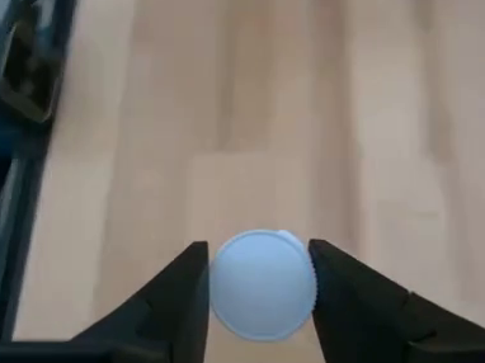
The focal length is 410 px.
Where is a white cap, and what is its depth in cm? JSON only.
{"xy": [260, 273], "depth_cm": 10.0}
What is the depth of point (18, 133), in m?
0.26
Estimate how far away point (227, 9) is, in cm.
26.4
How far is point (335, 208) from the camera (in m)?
0.21
